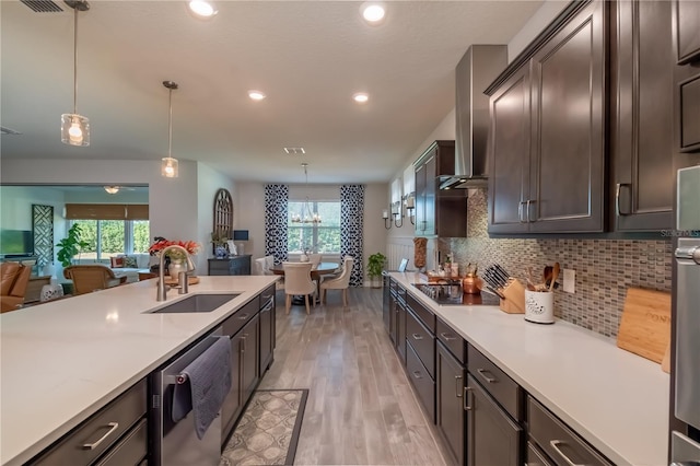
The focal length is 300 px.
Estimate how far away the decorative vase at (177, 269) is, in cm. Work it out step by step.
Endpoints: (176, 259), (176, 282)
True size: about 18.3 cm
Size in the image = 282 - 259 = 23 px
Distance from the camera = focal length * true size / size in the image = 300 * 18.3 / 23 = 238.7 cm
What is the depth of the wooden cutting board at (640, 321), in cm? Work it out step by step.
Endpoints: (643, 288), (643, 357)
True size: about 26.5 cm
Size in the image = 357 - 288 = 69 px
Distance from the camera = focal length * true size / size in the image = 300 * 26.5 / 69 = 115.2 cm
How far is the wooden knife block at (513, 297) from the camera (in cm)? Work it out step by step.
Endpoints: (512, 277), (512, 314)
True size: about 21.7 cm
Size in the image = 314 - 277 = 37 px
Distance from the camera = focal length * true size / size in the image = 300 * 21.7 / 37 = 175.9 cm
